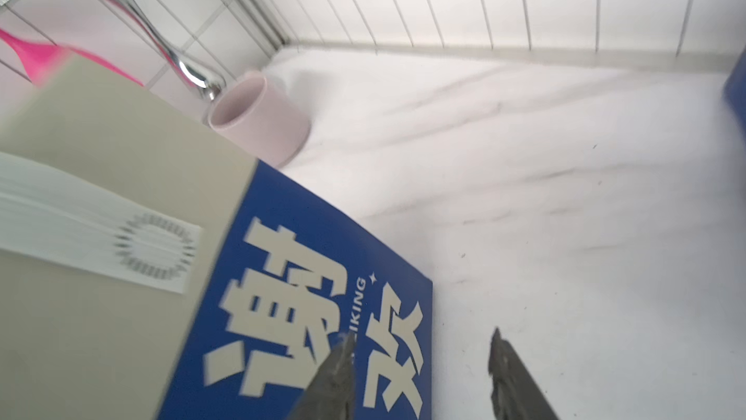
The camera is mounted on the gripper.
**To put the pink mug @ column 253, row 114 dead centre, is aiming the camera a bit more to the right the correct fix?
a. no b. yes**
a

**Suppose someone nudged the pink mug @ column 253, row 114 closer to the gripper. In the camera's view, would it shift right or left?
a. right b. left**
a

